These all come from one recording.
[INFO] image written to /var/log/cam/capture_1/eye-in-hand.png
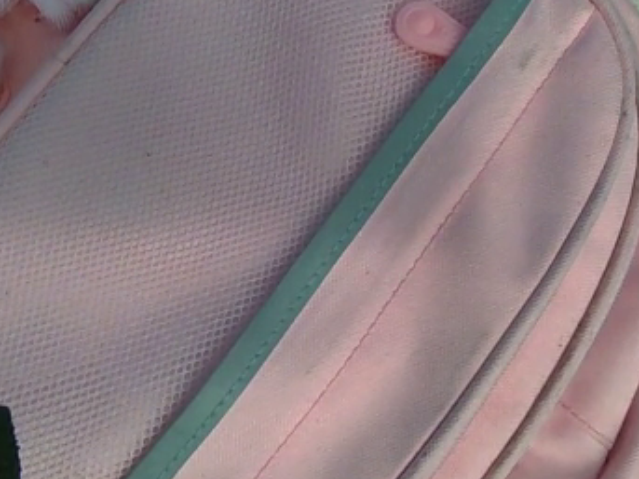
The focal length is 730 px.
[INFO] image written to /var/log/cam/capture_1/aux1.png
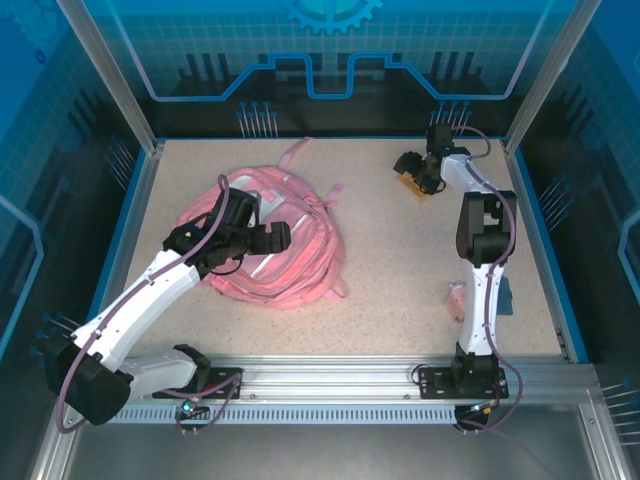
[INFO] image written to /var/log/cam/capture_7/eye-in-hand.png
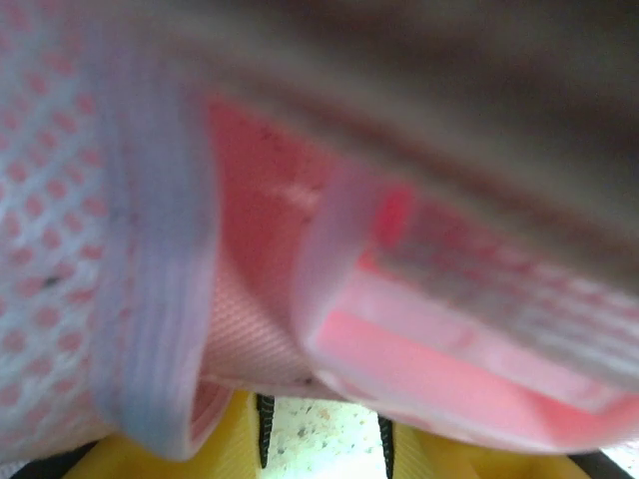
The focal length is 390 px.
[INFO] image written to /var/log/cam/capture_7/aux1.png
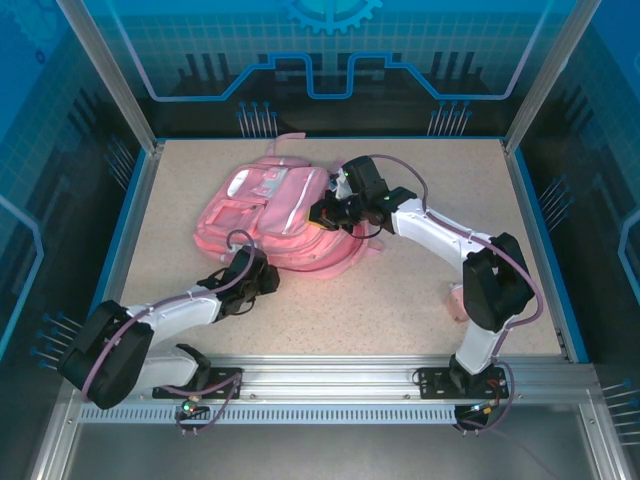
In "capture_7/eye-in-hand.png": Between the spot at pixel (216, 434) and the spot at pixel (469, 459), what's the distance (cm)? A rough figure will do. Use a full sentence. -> The straight-line distance between the spot at pixel (216, 434) and the spot at pixel (469, 459) is 4cm.
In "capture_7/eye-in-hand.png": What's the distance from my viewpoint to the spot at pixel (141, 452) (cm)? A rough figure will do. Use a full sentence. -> Relative to the camera, the spot at pixel (141, 452) sits at a depth of 6cm.
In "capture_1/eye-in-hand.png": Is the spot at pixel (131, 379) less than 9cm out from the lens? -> No.
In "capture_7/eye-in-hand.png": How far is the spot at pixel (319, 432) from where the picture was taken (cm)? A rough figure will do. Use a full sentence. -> The photo places the spot at pixel (319, 432) at a depth of 11cm.
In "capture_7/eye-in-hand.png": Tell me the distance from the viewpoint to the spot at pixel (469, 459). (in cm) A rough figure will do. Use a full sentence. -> The spot at pixel (469, 459) sits 6cm from the camera.
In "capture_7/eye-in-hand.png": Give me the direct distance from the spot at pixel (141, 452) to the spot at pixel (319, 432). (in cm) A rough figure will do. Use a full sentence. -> Between the spot at pixel (141, 452) and the spot at pixel (319, 432), the distance is 7cm.
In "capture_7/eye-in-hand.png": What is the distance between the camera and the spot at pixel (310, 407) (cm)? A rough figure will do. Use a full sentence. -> Seen from the camera, the spot at pixel (310, 407) lies at a depth of 11cm.
